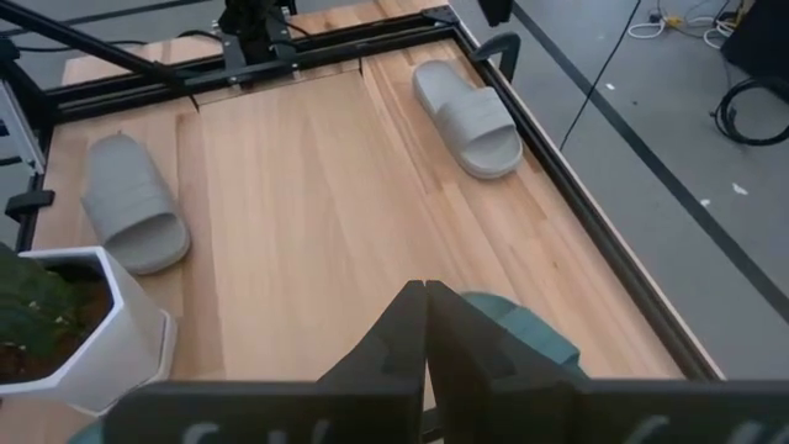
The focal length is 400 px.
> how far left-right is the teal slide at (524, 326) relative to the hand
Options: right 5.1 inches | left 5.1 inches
right 5.1 inches
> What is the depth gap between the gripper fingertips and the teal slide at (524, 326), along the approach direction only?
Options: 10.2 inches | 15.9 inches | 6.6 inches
10.2 inches
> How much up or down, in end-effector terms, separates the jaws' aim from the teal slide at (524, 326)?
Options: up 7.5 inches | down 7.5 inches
down 7.5 inches
